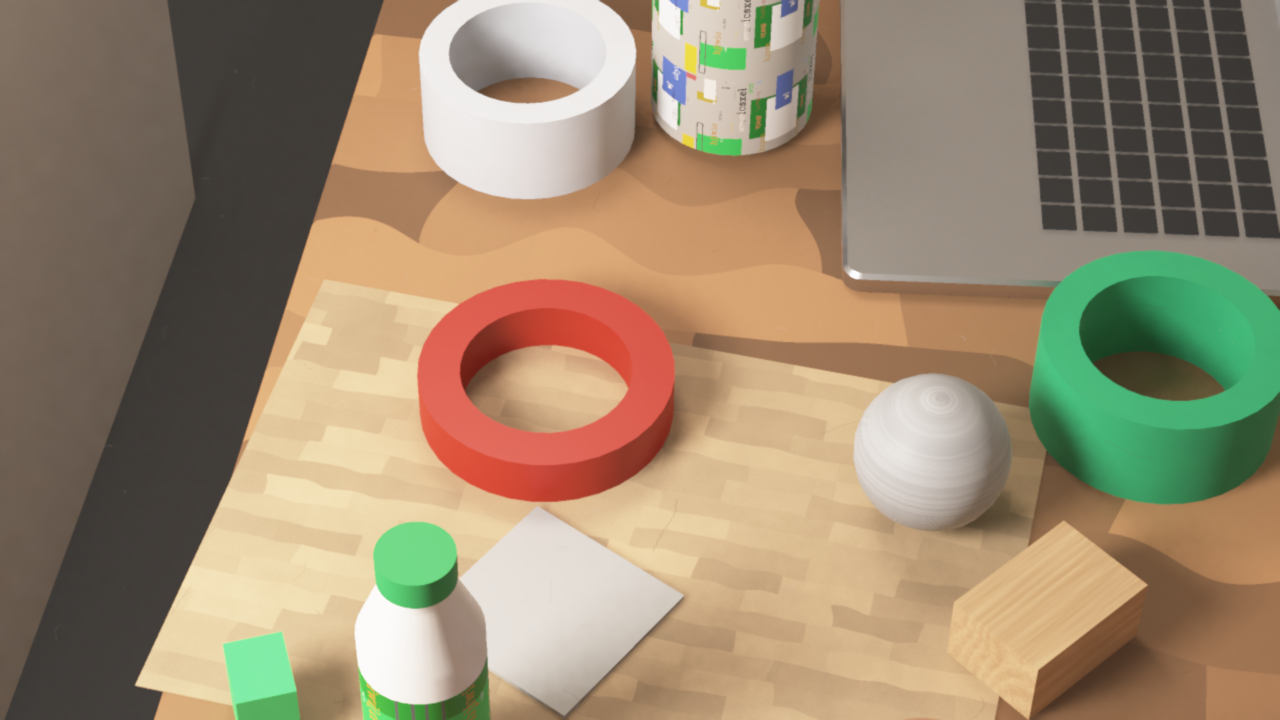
The z-distance from the camera to the surface at 442,169 is 4.4 ft.
The z-distance from the camera to the block located at 261,678 is 3.5 ft.
The z-distance from the camera to the tile located at 562,609 is 3.8 ft.
The z-distance from the camera to the surface at 517,311 is 4.1 ft.
The z-distance from the camera to the surface at 826,382 is 4.1 ft.
The z-distance from the camera to the surface at 487,600 is 3.8 ft.
From the look of it, the surface at 808,98 is 4.4 ft from the camera.
The z-distance from the camera to the surface at 1083,31 is 4.6 ft.
